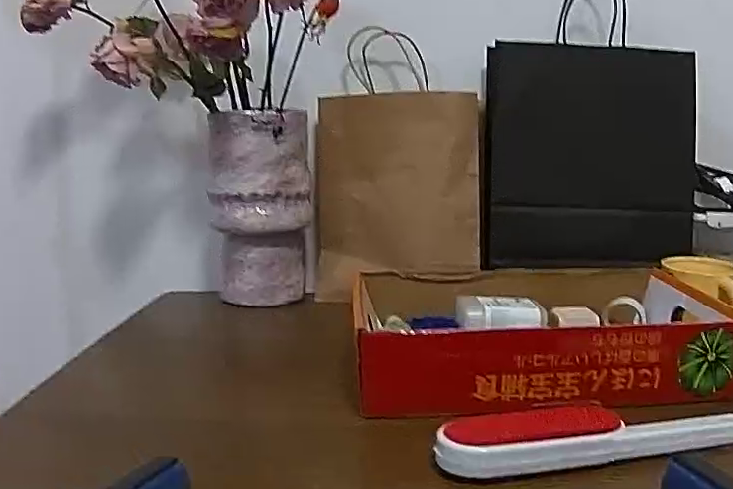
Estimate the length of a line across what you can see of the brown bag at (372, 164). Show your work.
Physical size ≈ 20.7 cm
Edges: (316, 164), (477, 164)
Apparent size = 477 - 316 = 161 px
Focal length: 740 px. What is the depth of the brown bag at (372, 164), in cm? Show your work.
Distance = focal length * physical size / apparent size = 740 * 20.7 / 161 = 95.1 cm
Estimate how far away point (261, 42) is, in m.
0.92
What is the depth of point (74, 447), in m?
0.49
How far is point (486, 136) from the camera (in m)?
0.91
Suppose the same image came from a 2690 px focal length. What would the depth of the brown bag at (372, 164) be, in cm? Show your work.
Distance = focal length * physical size / apparent size = 2690 * 20.7 / 161 = 345.9 cm
